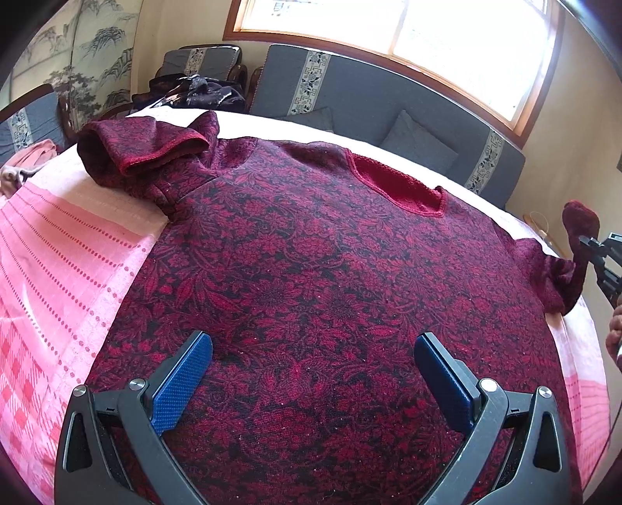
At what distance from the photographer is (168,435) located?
0.067 metres

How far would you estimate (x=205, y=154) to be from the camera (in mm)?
207

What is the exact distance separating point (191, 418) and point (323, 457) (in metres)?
0.057

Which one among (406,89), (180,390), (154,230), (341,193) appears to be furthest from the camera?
(406,89)

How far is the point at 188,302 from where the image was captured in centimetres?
11.6

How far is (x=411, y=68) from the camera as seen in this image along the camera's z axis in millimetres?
877

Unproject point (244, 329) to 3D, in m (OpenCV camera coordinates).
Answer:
(-0.034, 0.033, 0.111)

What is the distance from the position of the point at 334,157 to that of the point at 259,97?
106.6cm

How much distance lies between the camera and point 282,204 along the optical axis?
18.4cm

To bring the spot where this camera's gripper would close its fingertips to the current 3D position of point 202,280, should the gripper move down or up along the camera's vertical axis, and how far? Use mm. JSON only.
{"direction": "up", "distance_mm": 25}

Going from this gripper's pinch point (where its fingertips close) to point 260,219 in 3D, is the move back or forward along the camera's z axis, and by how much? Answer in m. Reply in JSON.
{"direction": "forward", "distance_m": 0.036}

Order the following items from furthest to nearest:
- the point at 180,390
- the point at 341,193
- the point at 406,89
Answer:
the point at 406,89
the point at 341,193
the point at 180,390

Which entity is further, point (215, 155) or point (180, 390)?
point (215, 155)

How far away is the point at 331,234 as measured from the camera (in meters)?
0.174

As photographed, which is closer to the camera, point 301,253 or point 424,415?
point 424,415

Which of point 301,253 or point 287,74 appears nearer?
point 301,253

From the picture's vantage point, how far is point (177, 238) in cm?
14.4

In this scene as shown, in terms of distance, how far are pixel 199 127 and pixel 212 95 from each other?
2.229 feet

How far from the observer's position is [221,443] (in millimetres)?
70

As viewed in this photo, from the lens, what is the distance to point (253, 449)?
0.070m

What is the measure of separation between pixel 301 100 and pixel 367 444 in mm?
1273

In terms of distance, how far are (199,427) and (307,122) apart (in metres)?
1.211

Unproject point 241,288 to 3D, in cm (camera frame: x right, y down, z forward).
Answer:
(-3.9, 1.4, 12.7)

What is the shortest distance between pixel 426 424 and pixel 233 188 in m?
0.209

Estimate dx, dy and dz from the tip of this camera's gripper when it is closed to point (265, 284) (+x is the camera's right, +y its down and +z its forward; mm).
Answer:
(-26, -23, 2)

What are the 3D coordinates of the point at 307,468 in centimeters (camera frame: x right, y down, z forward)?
(-0.2, 8.3, 7.1)

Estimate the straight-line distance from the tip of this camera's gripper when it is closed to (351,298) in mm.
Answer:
28
